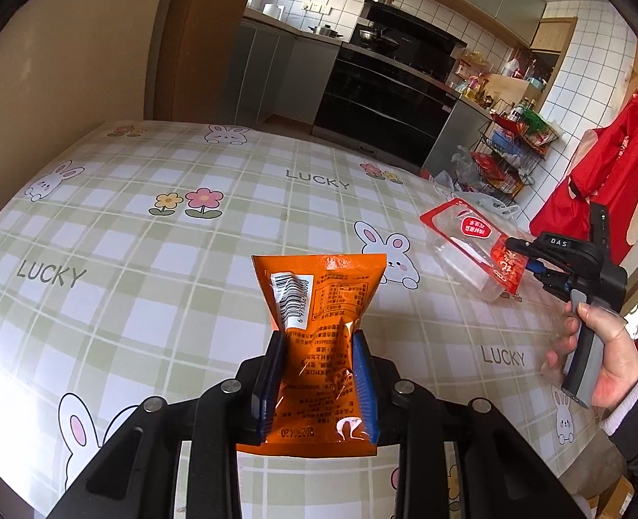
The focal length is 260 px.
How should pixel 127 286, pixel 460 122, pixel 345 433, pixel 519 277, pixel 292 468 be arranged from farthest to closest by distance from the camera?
pixel 460 122
pixel 519 277
pixel 127 286
pixel 292 468
pixel 345 433

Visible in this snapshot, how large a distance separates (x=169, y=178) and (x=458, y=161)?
1650mm

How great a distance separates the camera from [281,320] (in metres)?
0.125

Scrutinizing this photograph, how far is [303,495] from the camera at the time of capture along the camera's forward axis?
109 millimetres

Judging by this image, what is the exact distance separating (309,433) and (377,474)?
8.9 centimetres

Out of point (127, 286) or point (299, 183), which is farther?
point (299, 183)

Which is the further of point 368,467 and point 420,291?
point 420,291

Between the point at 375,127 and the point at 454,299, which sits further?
the point at 375,127

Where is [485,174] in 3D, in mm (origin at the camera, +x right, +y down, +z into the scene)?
(998, -520, 1300)

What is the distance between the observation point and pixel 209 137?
37.5cm

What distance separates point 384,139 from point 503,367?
1.949 metres

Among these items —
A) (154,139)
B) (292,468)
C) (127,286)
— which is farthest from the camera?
(154,139)

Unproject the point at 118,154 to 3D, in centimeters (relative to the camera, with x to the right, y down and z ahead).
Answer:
(-29.3, -15.7, 28.1)

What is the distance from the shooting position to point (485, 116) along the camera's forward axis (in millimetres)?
1449

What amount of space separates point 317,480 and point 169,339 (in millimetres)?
134

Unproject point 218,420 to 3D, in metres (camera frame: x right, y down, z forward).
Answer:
(-0.028, 0.045, 0.061)

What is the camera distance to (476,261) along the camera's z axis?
10.47 inches

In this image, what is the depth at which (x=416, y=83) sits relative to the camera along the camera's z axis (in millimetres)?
1479

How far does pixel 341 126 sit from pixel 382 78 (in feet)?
1.655

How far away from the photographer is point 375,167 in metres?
0.474

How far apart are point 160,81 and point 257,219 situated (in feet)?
1.889

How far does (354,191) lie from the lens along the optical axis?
37.0 centimetres

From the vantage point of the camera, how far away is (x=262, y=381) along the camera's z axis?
8.3 centimetres
